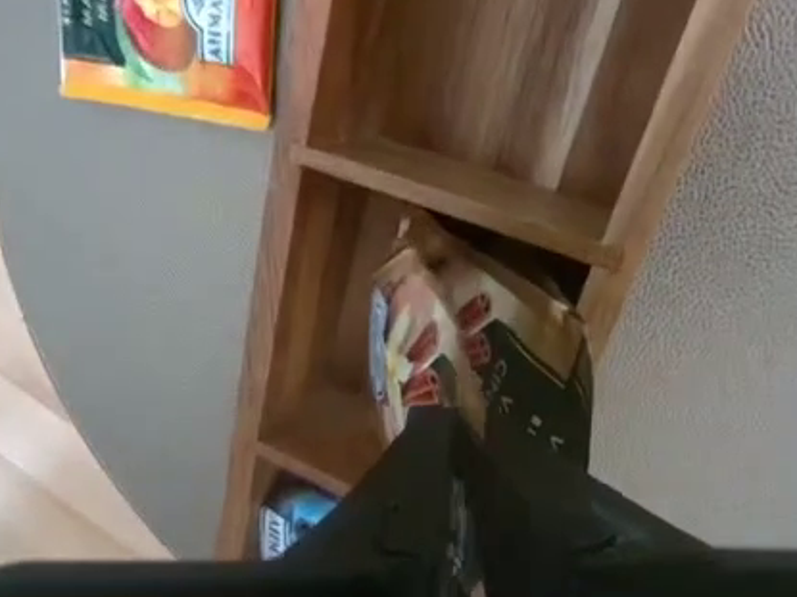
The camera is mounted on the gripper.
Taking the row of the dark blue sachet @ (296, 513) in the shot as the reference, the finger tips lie above it.
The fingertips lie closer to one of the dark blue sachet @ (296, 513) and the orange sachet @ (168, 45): the dark blue sachet.
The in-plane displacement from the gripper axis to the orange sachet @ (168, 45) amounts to 80 mm left and 69 mm up.
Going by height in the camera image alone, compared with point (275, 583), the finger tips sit higher.
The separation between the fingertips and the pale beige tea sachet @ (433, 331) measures 1 inch.
